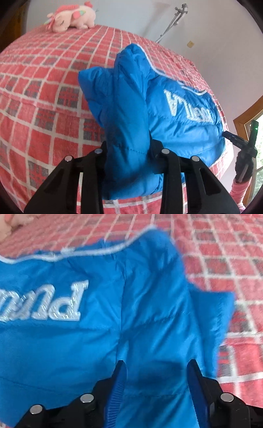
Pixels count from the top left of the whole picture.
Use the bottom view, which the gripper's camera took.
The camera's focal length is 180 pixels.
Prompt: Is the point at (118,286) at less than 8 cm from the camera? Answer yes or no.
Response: no

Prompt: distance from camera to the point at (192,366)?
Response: 11 cm

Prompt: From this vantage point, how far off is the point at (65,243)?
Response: 38 cm

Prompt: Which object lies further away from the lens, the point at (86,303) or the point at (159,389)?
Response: the point at (86,303)

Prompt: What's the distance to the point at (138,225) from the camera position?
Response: 36 cm

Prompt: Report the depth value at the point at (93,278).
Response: 20 cm

